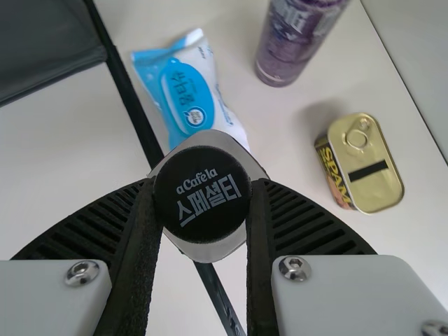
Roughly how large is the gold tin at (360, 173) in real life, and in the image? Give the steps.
Actual size ≈ 10.1 cm
Edges: (339, 119), (376, 211)
Size in the image = sqrt((376 - 339)^2 + (211 - 119)^2) = 99 px
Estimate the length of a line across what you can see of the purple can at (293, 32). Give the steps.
Actual size ≈ 5.4 cm
Edges: (267, 15), (317, 48)
Size in the image = sqrt((317 - 267)^2 + (48 - 15)^2) = 60 px
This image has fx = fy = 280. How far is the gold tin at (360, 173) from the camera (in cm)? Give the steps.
Depth = focal length * actual size / size in the image = 280 * 10.1 / 99 = 28.6 cm
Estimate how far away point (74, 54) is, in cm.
31.2
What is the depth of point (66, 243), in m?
0.080
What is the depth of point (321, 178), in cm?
32.5
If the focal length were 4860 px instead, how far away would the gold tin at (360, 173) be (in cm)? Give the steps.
Depth = focal length * actual size / size in the image = 4860 * 10.1 / 99 = 495.8 cm
